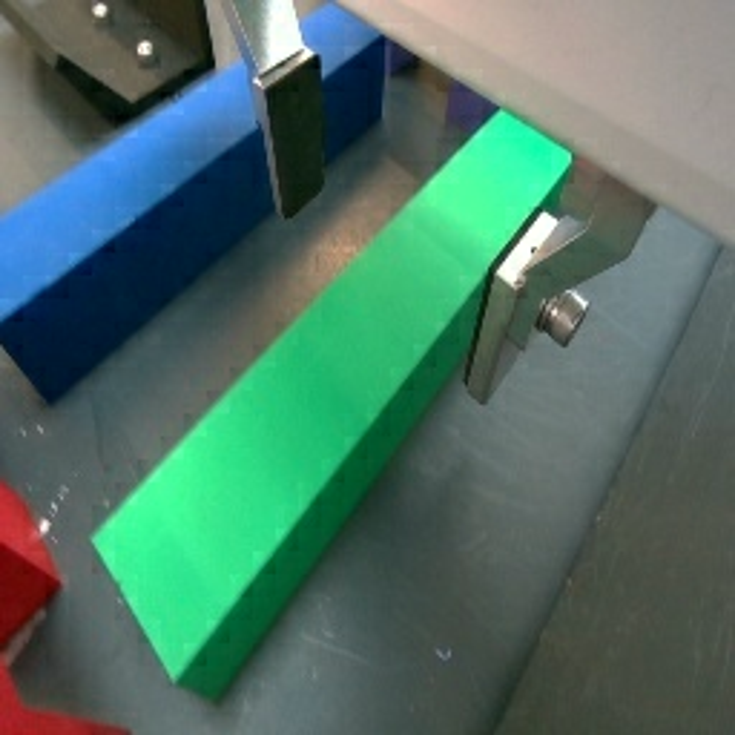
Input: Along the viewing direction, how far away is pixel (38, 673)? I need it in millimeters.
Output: 133 mm
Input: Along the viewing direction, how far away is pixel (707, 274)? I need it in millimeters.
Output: 209 mm
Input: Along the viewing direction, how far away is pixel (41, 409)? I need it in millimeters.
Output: 171 mm
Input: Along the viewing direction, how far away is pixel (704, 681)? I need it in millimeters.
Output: 101 mm
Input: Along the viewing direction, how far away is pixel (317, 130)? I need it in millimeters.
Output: 155 mm
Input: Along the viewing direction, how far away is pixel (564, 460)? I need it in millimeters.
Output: 166 mm
